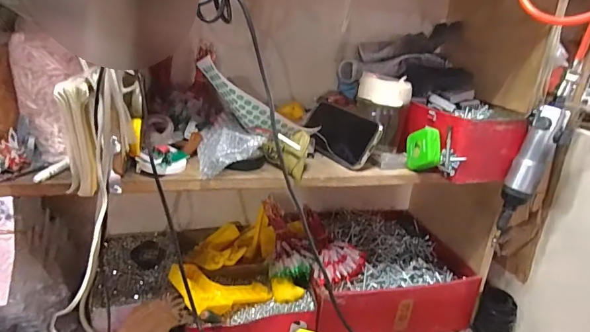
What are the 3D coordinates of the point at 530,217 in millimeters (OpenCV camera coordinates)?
(368, 81, 619)

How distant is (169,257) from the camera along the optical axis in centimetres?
71.2

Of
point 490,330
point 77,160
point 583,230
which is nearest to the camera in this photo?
point 77,160

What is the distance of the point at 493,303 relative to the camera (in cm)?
69.0

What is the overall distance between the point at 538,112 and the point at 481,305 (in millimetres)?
360

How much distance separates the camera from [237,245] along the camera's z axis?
74.5 cm

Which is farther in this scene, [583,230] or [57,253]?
[57,253]

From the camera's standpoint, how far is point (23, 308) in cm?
57.4

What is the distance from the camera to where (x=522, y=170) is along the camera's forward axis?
551 millimetres

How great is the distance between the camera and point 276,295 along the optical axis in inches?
25.65

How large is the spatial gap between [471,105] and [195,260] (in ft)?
1.810

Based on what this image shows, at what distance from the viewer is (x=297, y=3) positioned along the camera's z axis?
677mm

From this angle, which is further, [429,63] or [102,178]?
[429,63]

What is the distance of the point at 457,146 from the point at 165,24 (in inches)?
19.16

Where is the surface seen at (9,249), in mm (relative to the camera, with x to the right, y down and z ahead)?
(-376, 109, 520)

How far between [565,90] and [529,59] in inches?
3.63

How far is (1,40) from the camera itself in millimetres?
486

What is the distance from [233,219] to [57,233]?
12.24 inches

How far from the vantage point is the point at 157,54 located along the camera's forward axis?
0.651m

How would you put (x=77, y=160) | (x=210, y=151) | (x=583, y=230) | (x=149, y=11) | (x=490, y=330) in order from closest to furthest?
(x=77, y=160) < (x=210, y=151) < (x=583, y=230) < (x=149, y=11) < (x=490, y=330)

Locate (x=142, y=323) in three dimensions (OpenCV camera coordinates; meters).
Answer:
(-0.218, 0.225, 0.565)

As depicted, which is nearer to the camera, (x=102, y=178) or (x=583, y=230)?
(x=102, y=178)

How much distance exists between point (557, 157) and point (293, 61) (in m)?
0.455
